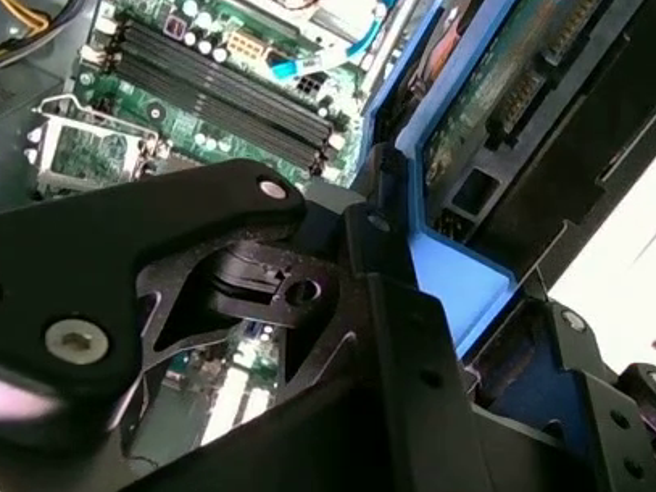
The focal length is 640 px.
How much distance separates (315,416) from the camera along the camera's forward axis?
0.258ft

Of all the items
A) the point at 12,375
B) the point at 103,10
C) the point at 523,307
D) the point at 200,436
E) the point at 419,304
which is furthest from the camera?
the point at 200,436

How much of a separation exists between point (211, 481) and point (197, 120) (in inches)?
14.34

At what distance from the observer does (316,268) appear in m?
0.110

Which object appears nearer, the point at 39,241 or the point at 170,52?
the point at 39,241

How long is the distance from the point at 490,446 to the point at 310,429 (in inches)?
1.02

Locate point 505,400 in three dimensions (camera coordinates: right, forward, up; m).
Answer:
(0.034, 0.118, -0.030)

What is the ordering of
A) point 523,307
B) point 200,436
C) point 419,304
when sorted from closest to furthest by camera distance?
1. point 419,304
2. point 523,307
3. point 200,436

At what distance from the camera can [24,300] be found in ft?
0.235

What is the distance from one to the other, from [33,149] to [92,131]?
0.122 ft

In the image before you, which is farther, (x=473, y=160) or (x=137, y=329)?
(x=473, y=160)

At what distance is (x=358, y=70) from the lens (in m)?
0.382

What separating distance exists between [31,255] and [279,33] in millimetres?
323

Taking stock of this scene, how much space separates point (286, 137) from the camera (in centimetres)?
40.0

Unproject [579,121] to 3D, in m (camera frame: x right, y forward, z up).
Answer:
(0.048, 0.117, 0.024)

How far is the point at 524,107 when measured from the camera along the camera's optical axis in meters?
0.121

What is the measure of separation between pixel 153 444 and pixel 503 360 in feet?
1.091

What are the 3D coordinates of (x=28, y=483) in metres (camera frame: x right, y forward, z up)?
(-0.029, 0.066, -0.024)

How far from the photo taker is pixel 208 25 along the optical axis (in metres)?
0.373

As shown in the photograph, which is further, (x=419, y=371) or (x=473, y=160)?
(x=473, y=160)

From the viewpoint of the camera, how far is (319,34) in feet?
1.257

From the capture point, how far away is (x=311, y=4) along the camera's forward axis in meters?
0.360
